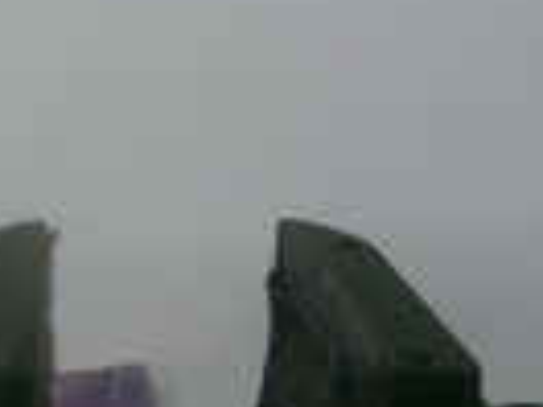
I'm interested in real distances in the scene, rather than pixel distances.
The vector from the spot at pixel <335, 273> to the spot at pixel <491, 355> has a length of 105 millimeters.
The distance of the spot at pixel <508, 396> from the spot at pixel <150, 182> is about 102 millimeters.
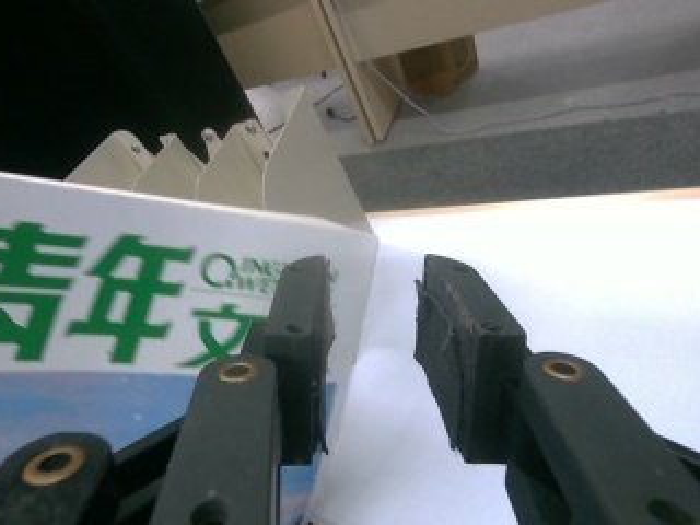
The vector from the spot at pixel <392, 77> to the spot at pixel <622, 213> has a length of 1651 millimeters.
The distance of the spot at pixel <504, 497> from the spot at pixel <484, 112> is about 1664 millimeters.
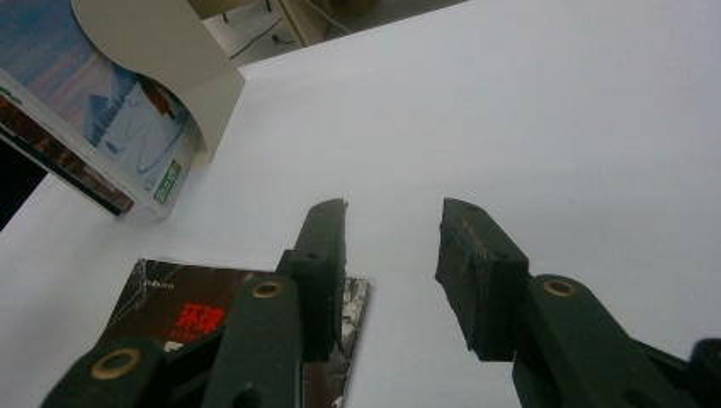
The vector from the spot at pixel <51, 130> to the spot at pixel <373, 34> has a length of 302 millimeters.
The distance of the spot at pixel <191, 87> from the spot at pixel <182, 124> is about 38 millimeters.
